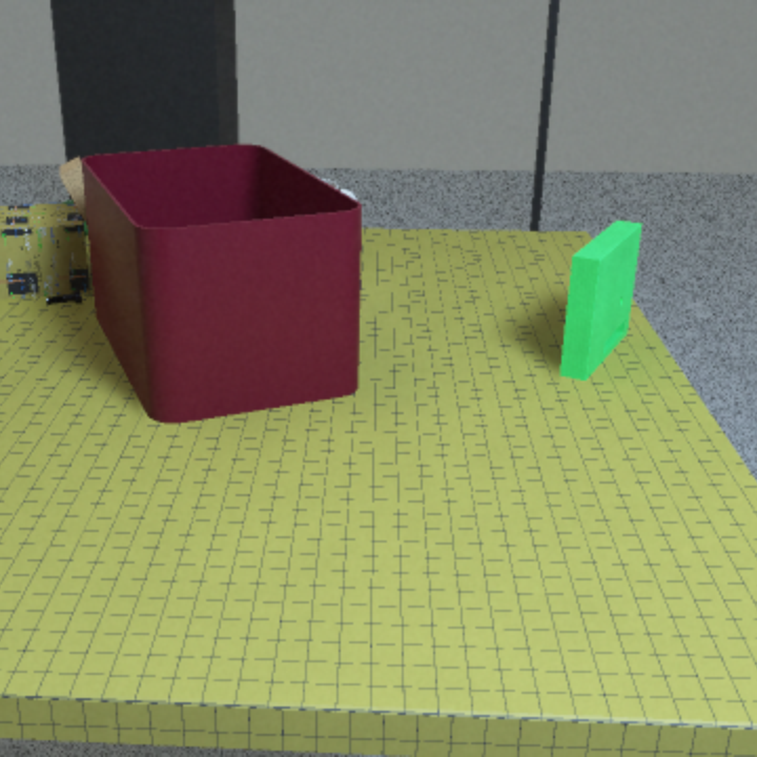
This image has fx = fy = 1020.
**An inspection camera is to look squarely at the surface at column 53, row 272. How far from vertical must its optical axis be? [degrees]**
approx. 90 deg

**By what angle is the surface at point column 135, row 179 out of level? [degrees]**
approx. 90 deg

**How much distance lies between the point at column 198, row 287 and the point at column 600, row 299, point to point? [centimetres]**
approx. 32.7 cm

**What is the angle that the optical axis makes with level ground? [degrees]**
approx. 24 deg

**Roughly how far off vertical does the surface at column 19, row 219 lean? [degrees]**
approx. 89 deg

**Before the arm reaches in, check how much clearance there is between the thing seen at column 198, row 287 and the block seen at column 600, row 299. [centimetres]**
approx. 16.9 cm

